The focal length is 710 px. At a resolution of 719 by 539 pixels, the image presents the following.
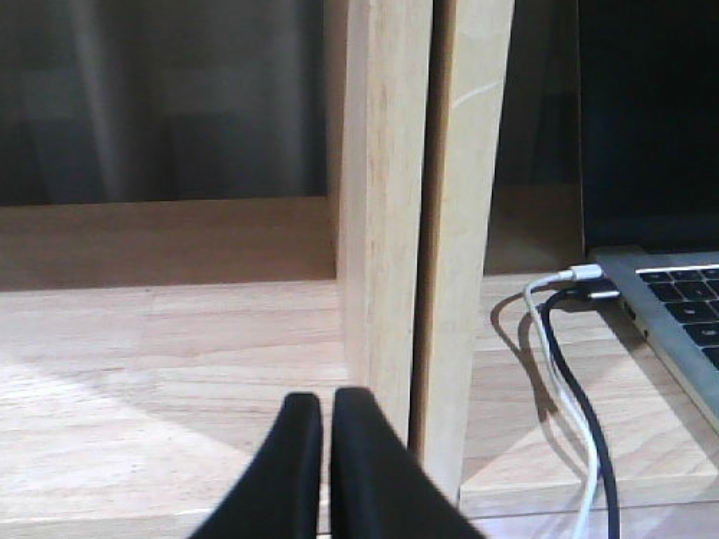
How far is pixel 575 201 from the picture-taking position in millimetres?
537

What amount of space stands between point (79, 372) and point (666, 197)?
0.36 metres

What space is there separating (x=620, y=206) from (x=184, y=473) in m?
0.31

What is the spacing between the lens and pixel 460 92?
21.6 centimetres

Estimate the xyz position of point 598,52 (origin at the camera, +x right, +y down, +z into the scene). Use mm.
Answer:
(146, -133, 442)

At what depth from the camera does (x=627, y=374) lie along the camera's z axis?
1.219ft

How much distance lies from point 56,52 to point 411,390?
1.450ft

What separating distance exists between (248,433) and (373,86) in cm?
18.2

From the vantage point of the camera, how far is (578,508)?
12.33 inches

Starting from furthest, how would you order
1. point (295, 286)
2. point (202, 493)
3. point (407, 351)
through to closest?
point (295, 286) → point (202, 493) → point (407, 351)

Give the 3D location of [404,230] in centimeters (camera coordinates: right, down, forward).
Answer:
(1.5, -1.3, 23.4)

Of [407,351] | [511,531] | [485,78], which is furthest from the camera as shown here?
[511,531]

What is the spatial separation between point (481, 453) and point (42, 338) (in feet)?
0.79

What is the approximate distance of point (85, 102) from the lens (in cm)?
58.9

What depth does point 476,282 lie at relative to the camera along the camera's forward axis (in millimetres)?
251

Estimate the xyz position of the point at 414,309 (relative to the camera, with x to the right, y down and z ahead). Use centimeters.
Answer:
(2.1, 1.5, 26.9)

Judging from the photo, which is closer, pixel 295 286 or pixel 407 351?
pixel 407 351

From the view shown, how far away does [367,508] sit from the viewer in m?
0.08

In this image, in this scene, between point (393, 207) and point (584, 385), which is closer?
point (393, 207)

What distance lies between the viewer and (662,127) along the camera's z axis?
45.1cm

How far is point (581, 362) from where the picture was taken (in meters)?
0.38

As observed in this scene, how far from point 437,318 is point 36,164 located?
1.585ft

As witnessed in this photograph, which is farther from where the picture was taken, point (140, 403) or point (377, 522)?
point (140, 403)
